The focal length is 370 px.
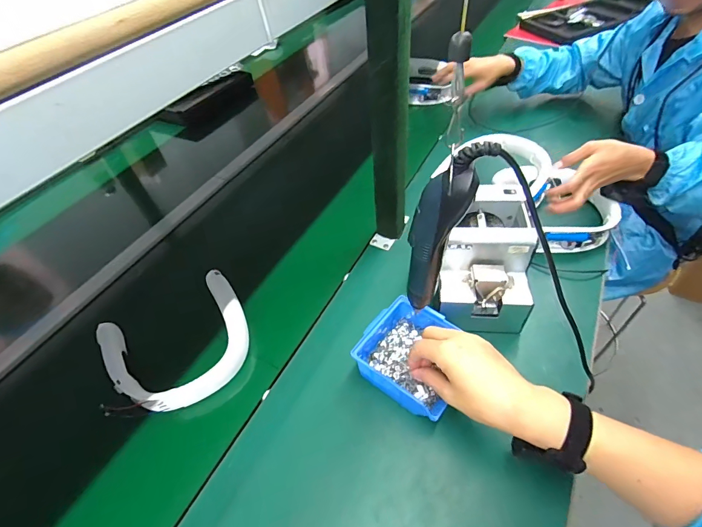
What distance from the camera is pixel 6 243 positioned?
1.024 metres

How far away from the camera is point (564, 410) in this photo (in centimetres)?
38.2

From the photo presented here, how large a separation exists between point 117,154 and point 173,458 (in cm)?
92.2

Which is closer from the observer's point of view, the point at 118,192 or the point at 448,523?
the point at 448,523

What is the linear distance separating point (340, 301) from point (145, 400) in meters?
0.321

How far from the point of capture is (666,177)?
61.7 centimetres

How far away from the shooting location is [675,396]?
58.37 inches

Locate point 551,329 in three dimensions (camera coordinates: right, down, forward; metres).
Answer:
(0.299, 0.098, 0.549)

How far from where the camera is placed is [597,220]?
0.713 metres

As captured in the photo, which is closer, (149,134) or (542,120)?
(542,120)

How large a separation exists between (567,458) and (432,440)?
0.510 ft

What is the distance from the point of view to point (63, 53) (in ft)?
0.658

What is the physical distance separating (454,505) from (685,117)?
0.813 meters

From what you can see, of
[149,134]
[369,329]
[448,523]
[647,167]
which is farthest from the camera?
[149,134]

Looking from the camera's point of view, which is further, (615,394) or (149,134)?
(615,394)

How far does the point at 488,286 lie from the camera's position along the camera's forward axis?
518 millimetres

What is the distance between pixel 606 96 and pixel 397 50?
0.832m

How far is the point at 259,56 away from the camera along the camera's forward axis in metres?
1.576

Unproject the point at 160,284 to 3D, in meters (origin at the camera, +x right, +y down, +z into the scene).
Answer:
(-0.764, 0.084, 1.478)

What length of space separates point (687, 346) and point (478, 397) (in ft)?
5.666

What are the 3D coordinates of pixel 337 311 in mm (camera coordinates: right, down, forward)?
(-22, 81, 619)

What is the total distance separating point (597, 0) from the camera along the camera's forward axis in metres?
1.590

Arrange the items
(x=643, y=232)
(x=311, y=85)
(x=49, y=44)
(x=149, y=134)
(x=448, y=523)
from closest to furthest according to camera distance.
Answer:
(x=49, y=44) < (x=448, y=523) < (x=643, y=232) < (x=149, y=134) < (x=311, y=85)
